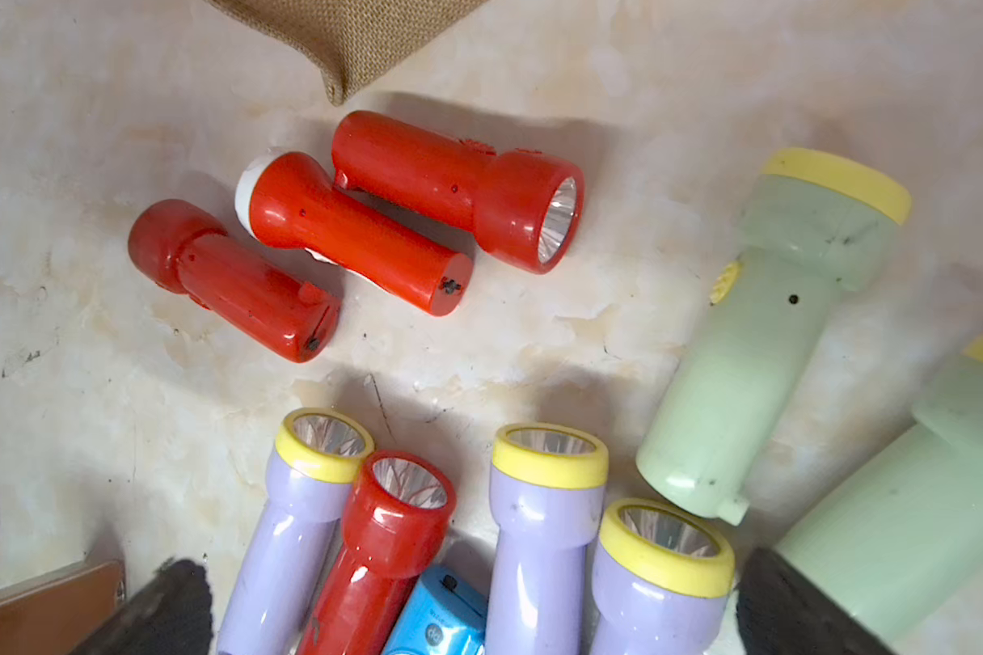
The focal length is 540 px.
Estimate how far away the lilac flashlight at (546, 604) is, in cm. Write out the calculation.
Physical size ≈ 3.6 cm
Edge pixels: (489, 599), (582, 608)
Apparent size = √((582 − 489)² + (608 − 599)²) = 93 px
Distance = focal length × physical size ÷ apparent size = 540 × 3.6 ÷ 93 = 20.9 cm
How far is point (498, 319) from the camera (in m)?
0.261
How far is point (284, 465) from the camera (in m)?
0.245
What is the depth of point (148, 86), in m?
0.374
